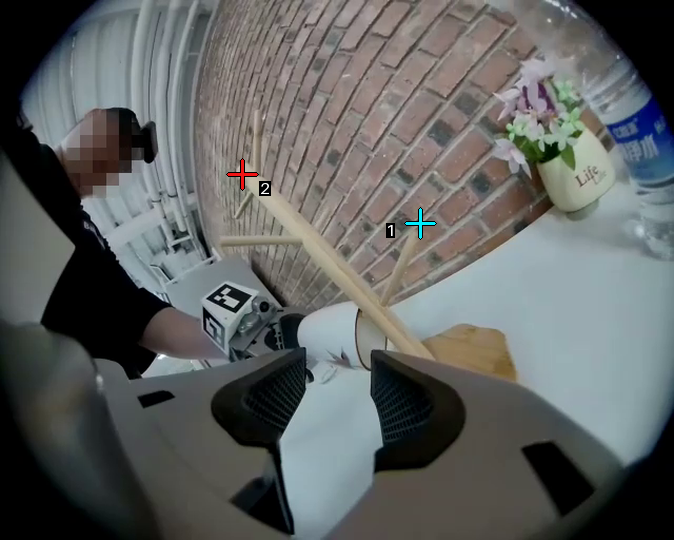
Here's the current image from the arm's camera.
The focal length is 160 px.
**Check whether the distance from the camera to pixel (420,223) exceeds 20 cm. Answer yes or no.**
Yes.

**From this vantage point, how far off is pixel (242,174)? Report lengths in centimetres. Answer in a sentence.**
The image puts pixel (242,174) at a depth of 15.0 cm.

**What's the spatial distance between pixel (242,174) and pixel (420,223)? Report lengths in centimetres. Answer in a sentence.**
The distance separating pixel (242,174) and pixel (420,223) is roughly 34.0 cm.

